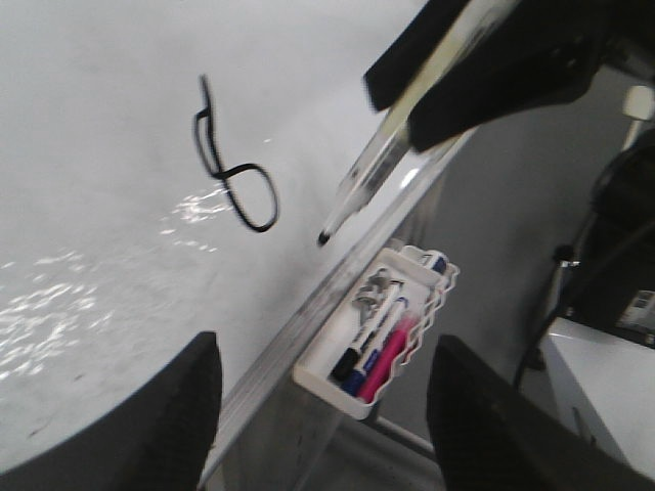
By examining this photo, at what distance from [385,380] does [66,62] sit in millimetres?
374

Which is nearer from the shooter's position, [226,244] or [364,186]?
[364,186]

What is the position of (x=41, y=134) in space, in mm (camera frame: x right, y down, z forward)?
(-134, -42, 238)

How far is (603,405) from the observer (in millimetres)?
445

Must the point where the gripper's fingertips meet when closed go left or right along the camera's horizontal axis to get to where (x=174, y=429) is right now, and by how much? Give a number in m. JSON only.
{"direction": "left", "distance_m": 0.024}

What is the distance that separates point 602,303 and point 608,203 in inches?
3.87

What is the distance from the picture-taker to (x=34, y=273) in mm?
223

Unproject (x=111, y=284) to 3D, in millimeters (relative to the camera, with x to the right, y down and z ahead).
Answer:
(-105, 29, 246)

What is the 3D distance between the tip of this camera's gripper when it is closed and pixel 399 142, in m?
0.104

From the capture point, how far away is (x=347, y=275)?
364 millimetres

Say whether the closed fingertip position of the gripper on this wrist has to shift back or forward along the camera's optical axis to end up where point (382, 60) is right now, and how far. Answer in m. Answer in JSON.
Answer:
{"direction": "forward", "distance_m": 0.072}

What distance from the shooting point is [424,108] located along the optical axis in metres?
0.181

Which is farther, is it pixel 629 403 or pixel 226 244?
pixel 629 403

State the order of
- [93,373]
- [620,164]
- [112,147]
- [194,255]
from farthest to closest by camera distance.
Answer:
[620,164], [194,255], [112,147], [93,373]

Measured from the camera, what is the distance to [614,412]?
442mm

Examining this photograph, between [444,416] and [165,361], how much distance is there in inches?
7.51

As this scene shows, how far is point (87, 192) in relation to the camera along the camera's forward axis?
247 millimetres

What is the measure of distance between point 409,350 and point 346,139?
0.259 m

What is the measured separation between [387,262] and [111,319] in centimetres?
40.1

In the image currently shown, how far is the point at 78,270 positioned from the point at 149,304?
3.8cm

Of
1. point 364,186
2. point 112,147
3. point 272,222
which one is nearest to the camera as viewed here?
point 364,186

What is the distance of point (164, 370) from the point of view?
9.1 centimetres

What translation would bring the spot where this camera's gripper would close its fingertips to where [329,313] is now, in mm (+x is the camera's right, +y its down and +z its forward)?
(1, 27, 224)

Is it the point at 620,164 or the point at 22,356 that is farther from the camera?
the point at 620,164

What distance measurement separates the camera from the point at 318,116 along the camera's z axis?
1.265 feet

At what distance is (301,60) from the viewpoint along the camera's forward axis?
1.258 ft

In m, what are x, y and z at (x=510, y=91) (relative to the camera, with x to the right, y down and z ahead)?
(0.068, -0.050, 0.190)
